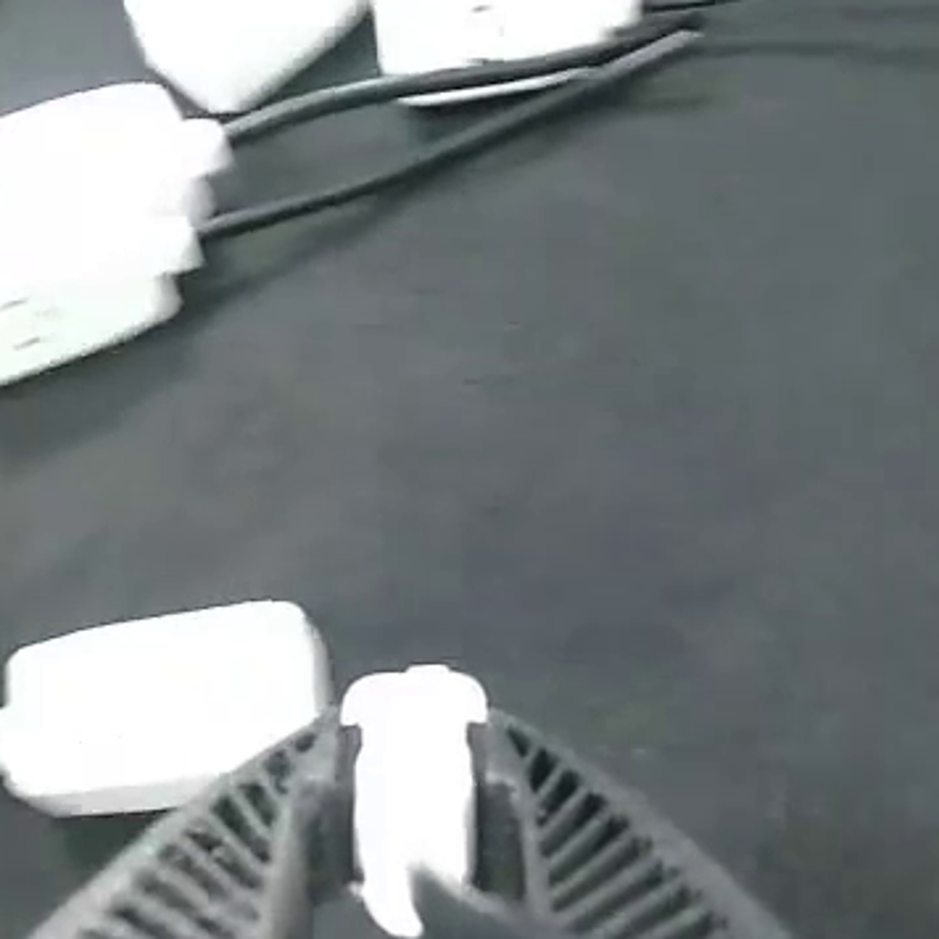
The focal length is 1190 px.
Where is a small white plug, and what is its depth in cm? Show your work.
Pixel: (412, 729)
Endpoints: (354, 801), (476, 801)
Size in pixels = 476 - 354 = 122 px
Actual size ≈ 1.2 cm
Distance from the camera = focal length · actual size / size in pixels = 1190 · 1.2 / 122 = 11.7 cm
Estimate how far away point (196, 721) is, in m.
0.195
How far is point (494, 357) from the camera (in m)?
0.242
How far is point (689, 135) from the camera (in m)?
0.262
